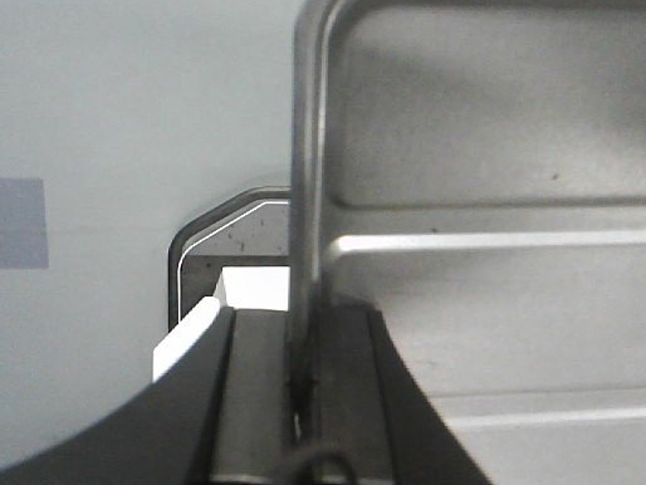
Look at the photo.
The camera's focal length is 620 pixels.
I want the depth gap: how far behind the spot at pixel (601, 324) is the spot at pixel (77, 255)? Tell me briefly.
Roughly 82.7 centimetres.
How far does the camera sit from the spot at pixel (214, 204)? Tell me briefly.
Roughly 98.7 centimetres from the viewpoint.
Say how far the spot at pixel (77, 255) is from the spot at pixel (3, 288). Answer in a sentence.
It's about 12.8 centimetres.
Depth reading at the spot at pixel (326, 117)? Tell me briefly.
Around 12.6 centimetres.
How far off is the spot at pixel (214, 204) from the spot at pixel (130, 69)? Tell me briefly.
Best guess: 24.0 centimetres.
